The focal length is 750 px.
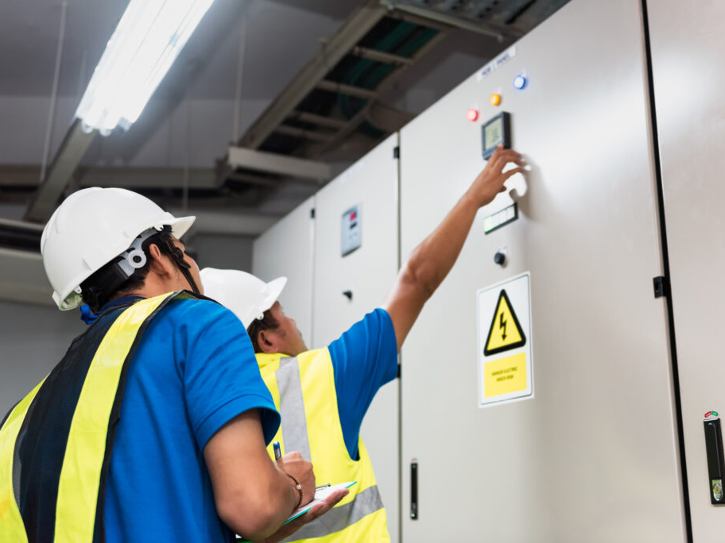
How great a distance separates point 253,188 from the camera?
4.57 meters

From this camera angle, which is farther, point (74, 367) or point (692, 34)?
point (692, 34)

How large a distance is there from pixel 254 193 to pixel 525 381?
2988 millimetres

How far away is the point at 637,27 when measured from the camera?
1.73m

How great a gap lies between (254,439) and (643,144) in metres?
1.15

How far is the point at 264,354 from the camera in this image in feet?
6.09

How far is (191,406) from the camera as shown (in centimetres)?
102

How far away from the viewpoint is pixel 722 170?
4.90 ft

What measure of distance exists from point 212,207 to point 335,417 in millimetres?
3275

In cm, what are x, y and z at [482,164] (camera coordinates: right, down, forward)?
(35, -32, 222)

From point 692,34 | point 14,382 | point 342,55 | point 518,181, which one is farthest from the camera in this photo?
point 14,382

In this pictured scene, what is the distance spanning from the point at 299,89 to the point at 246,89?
0.87 meters

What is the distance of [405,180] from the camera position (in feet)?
8.64

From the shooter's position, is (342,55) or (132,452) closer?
(132,452)

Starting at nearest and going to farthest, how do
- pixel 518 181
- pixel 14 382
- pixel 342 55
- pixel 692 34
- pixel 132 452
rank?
pixel 132 452 < pixel 692 34 < pixel 518 181 < pixel 342 55 < pixel 14 382

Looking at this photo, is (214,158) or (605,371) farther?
(214,158)

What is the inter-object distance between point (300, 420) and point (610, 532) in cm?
71

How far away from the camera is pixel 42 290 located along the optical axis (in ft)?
12.2

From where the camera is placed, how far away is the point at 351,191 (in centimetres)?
301

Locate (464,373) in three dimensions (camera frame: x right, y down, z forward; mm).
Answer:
(299, 299, 2190)

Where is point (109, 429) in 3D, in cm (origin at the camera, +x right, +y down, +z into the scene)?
(-35, 22, 102)

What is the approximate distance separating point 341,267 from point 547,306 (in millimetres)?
1256

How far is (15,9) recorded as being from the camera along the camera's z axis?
10.9 ft
